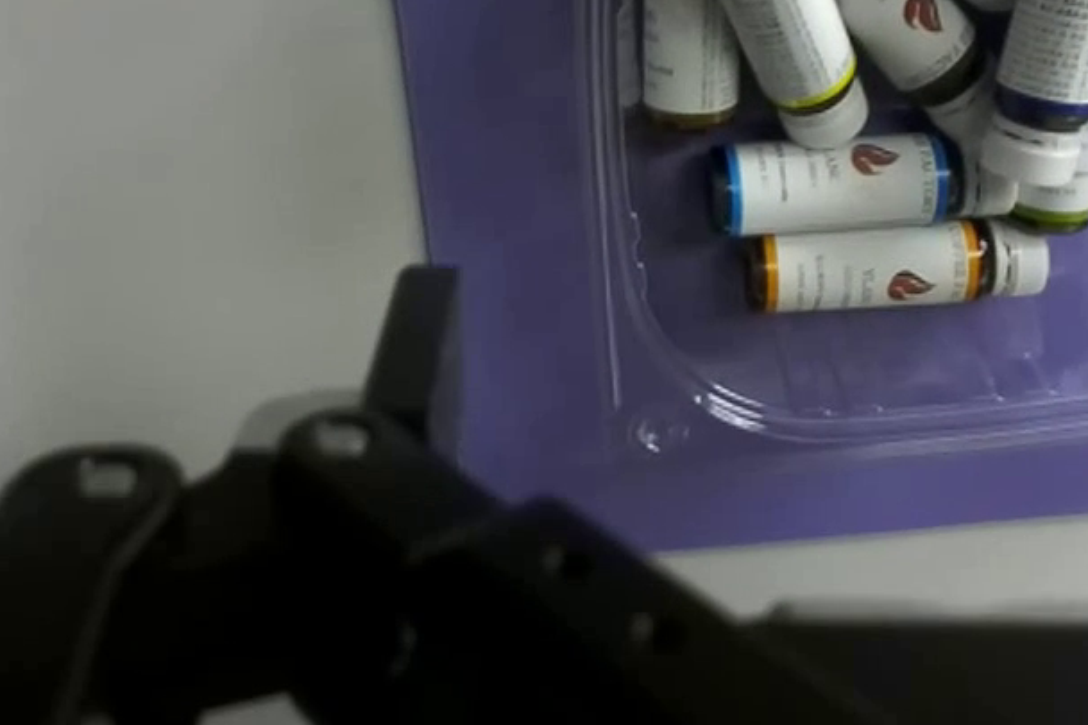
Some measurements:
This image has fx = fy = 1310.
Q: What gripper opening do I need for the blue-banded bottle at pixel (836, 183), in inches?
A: 0.9 in
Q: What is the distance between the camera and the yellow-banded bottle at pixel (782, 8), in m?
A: 0.296 m
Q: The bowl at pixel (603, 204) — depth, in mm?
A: 358 mm
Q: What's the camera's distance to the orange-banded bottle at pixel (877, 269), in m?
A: 0.341 m
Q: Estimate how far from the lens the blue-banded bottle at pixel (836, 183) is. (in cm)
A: 33.2 cm
